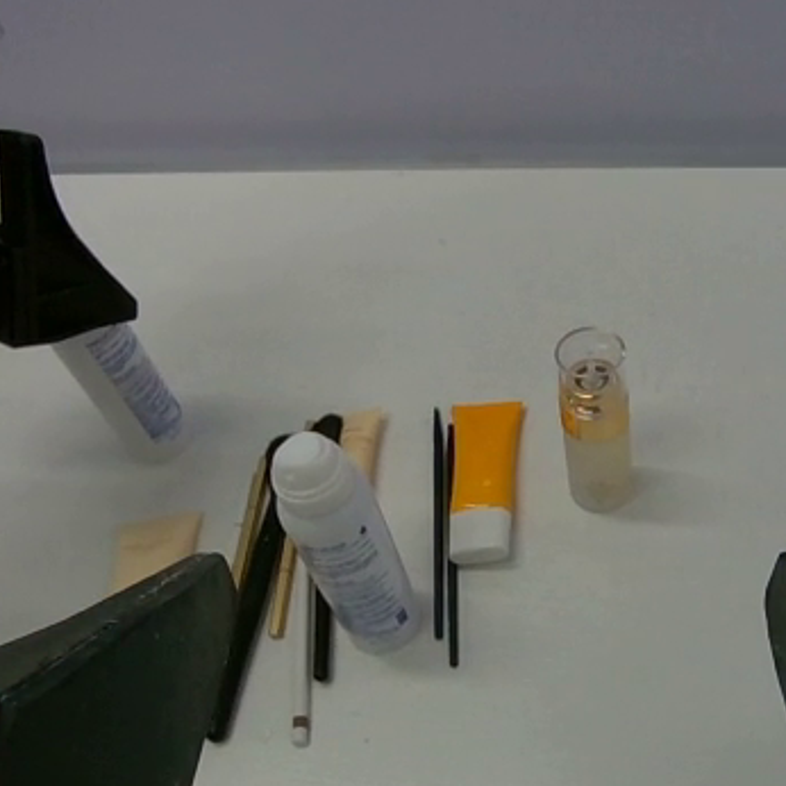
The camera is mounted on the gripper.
to get centred horizontally in the frame, the vial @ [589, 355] needs to go left.
The vertical direction in the picture that takes the vial to the white bottle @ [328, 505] is down.
Vertical direction of the vial from the soft orange tube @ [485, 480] in the frame: up
To place the white bottle at the soft orange tube, the robot would have to move it horizontally to the right in the image.
